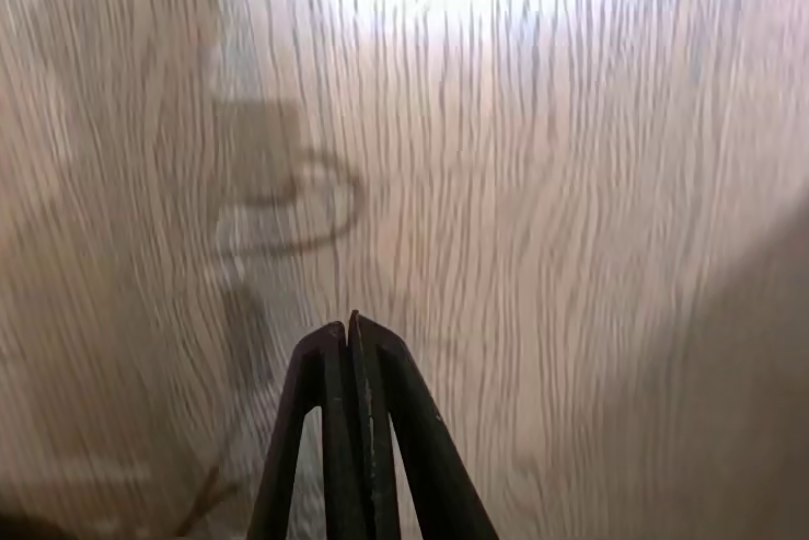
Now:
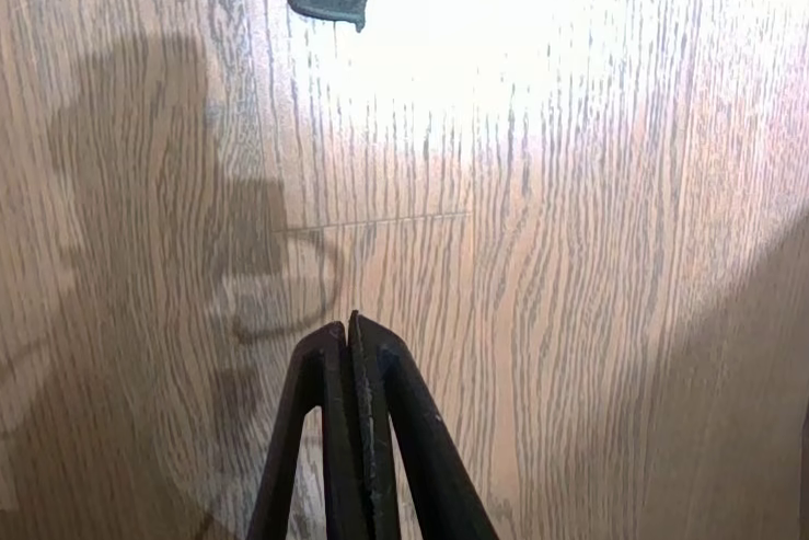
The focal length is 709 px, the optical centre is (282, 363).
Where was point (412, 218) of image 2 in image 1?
[428, 173]
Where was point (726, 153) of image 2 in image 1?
[775, 84]
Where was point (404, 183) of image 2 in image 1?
[419, 135]
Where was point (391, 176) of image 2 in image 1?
[404, 127]
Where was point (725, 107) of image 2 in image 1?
[777, 32]
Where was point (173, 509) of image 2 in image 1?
[193, 476]
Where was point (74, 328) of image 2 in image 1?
[80, 302]
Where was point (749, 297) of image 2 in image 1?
[794, 239]
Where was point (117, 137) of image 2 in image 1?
[108, 100]
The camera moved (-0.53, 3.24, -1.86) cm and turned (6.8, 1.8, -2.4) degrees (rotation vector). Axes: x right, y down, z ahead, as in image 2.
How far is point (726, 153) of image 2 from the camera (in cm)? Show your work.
Match in image 1: (775, 84)
Lens distortion: too large to triangulate
Estimated depth ≈ 42.9 cm
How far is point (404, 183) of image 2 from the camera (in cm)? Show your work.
Match in image 1: (419, 135)
Lens distortion: small
With the camera's turn undone = (419, 135) rotated by (-6.8, -1.8, 2.4) degrees = (400, 231)
Disparity in y = 231 - 183 = 48 px
Pixels from centre = 231 - 363 = -132 px
Depth = (focal length · move down - pixels from centre · move ahead) / disparity = (709 · 3.24 - (-132) · (-1.86)) / 48 = (2297.16 - 245.52) / 48 = 2051.64 / 48 = 42.7 cm
